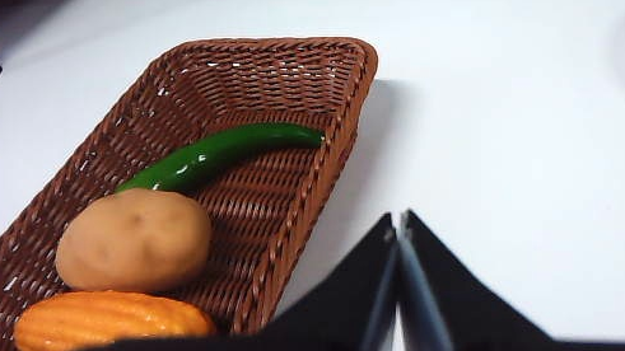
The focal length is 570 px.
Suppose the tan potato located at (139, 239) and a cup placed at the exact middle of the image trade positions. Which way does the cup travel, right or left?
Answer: left
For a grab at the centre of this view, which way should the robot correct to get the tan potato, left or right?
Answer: left
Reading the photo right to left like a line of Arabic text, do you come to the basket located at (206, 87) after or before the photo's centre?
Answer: after
